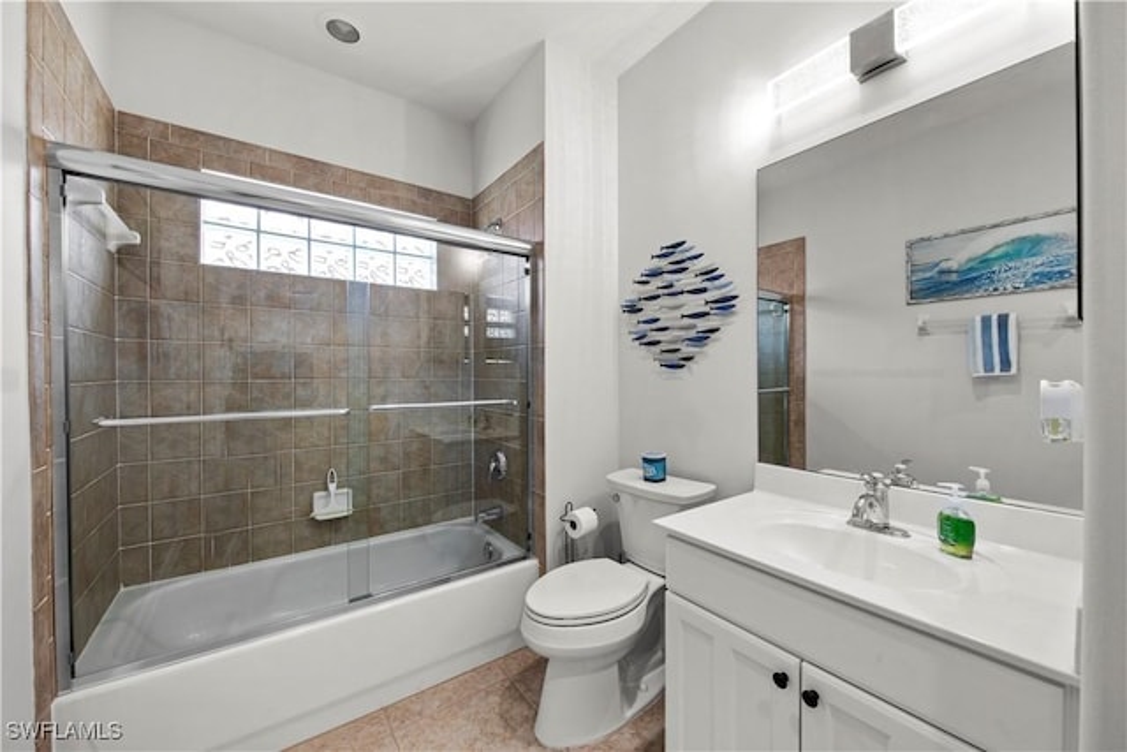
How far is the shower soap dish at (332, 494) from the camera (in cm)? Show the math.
Edges: (331, 468), (331, 520)
Real span ≈ 24.7 cm
Span in pixels = 520 - 468 = 52 px
Focal length ≈ 440 px
Depth = focal length * real span / span in pixels = 440 * 24.7 / 52 = 209.0 cm
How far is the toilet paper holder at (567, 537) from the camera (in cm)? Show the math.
Edges: (566, 501), (568, 563)
Real span ≈ 28.5 cm
Span in pixels = sqrt((568 - 566)^2 + (563 - 501)^2) = 62 px
Depth = focal length * real span / span in pixels = 440 * 28.5 / 62 = 202.3 cm
